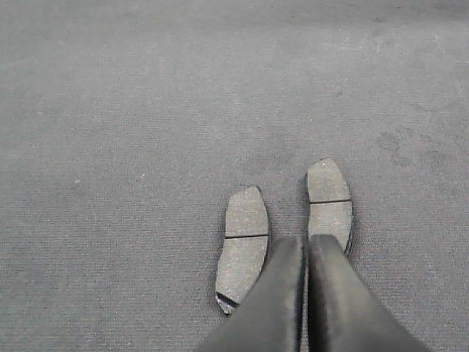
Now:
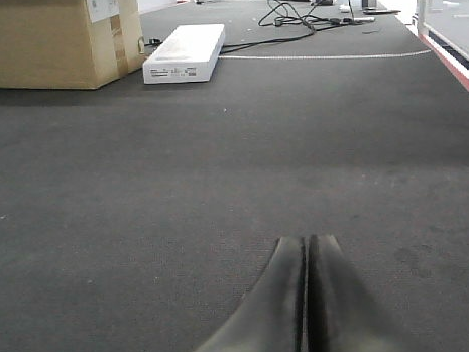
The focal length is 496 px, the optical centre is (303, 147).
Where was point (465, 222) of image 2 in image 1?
[449, 97]
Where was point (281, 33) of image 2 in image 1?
out of view
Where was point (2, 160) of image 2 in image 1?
out of view
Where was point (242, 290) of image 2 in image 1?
[229, 187]
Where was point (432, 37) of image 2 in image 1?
out of view
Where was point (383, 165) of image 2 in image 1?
[369, 23]
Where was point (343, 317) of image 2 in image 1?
on the gripper
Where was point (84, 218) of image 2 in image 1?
[58, 103]
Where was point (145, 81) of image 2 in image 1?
out of view
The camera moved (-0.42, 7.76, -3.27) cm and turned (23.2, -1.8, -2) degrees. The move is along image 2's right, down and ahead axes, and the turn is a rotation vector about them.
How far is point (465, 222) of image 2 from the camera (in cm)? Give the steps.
Same point in image 1: (449, 97)
Lens distortion: small
Without the rotation = (449, 97) rotated by (-23.2, 1.8, 2) degrees = (471, 309)
Disparity in y = 309 − 222 = 87 px
Pixels from centre = 309 − 147 = 162 px
Depth = (focal length × move down − pixels from centre × move ahead) ÷ disparity = (496 × 7.76 − 162 × (-3.27)) ÷ 87 = (3848.96 − (-529.74)) ÷ 87 = 4378.7 ÷ 87 = 50.3 cm
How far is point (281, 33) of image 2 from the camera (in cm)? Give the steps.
Same point in image 1: out of view, so can't triangulate
Depth ≈ 170.2 cm
